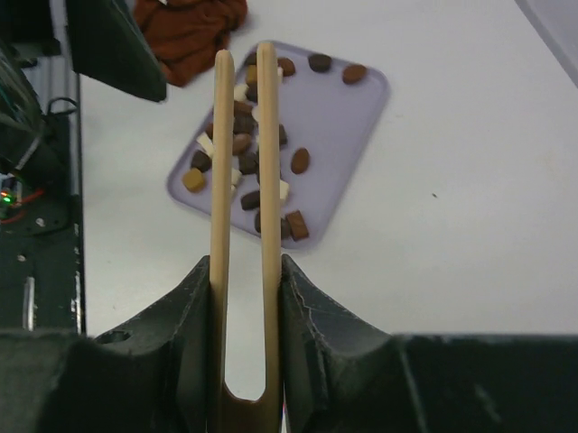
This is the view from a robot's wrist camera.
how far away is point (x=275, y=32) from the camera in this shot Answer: ~63.0 centimeters.
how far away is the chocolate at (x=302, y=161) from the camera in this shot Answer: ~52.0 centimeters.
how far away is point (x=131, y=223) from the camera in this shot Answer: ~50.7 centimeters.
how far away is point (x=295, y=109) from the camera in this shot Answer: ~56.5 centimeters.
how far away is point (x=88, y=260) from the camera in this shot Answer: ~48.8 centimeters.
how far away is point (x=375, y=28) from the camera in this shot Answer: ~62.4 centimeters.
